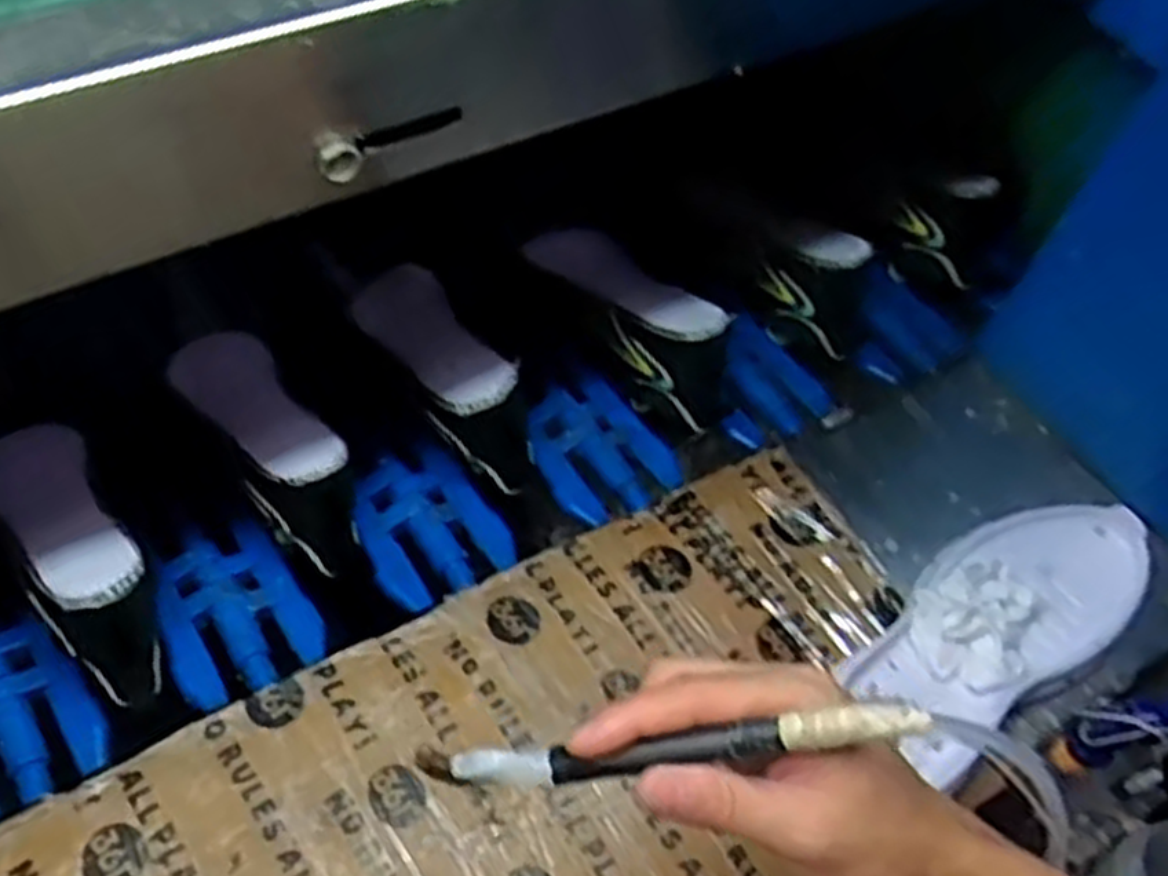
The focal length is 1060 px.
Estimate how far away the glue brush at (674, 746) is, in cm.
38.4
